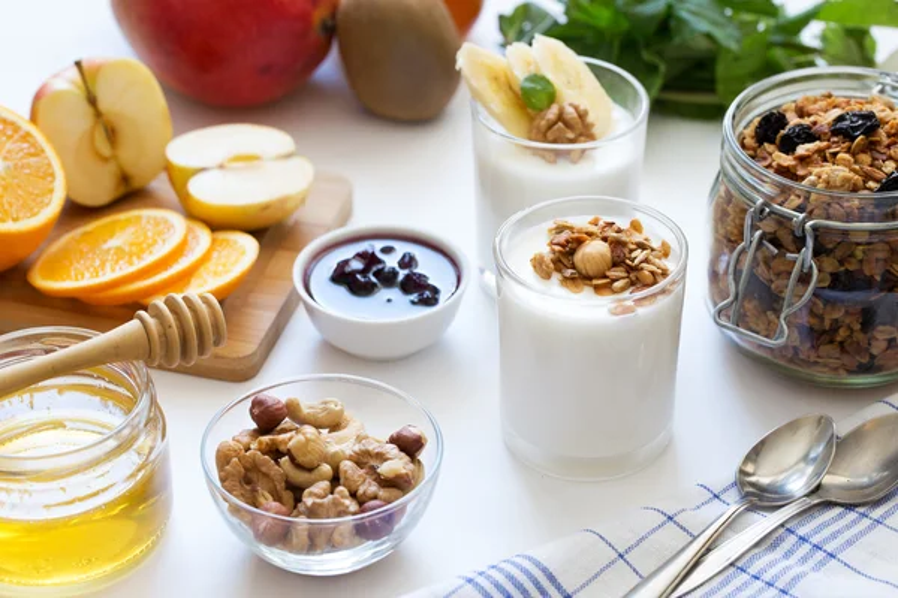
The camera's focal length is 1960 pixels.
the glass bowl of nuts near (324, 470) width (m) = 0.10
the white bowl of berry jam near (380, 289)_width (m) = 0.08
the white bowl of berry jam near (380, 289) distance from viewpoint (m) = 0.93
